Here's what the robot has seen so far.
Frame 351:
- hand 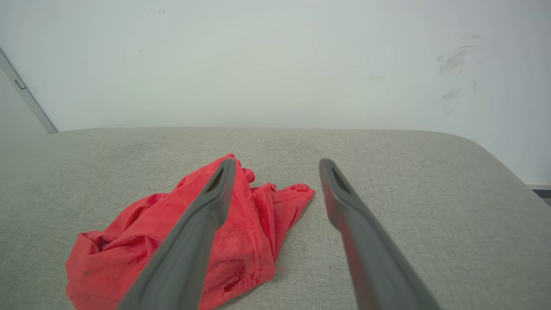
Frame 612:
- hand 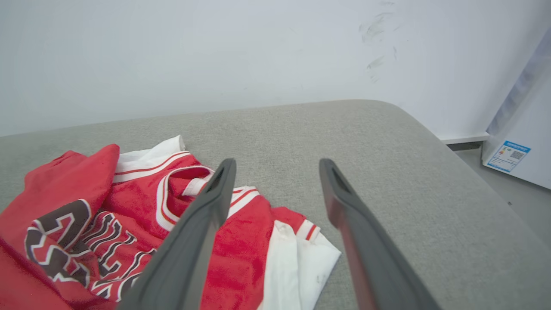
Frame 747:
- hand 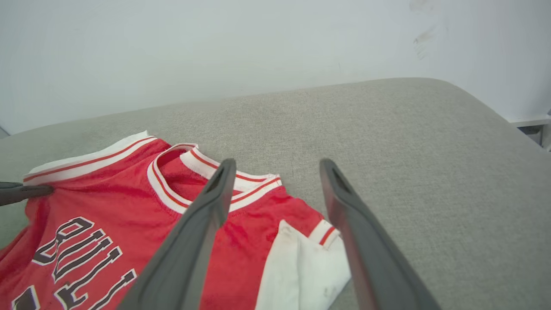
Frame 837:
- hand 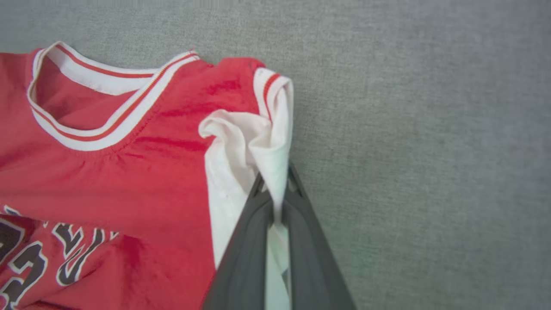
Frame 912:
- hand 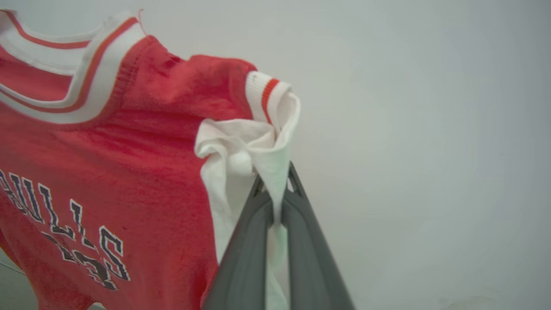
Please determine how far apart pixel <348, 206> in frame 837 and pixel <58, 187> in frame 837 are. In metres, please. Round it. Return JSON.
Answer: {"value_m": 0.20}
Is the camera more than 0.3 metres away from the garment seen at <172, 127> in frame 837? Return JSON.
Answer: {"value": false}
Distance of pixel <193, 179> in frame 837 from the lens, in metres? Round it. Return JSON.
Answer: {"value_m": 0.13}
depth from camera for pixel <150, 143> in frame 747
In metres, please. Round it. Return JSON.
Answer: {"value_m": 0.27}
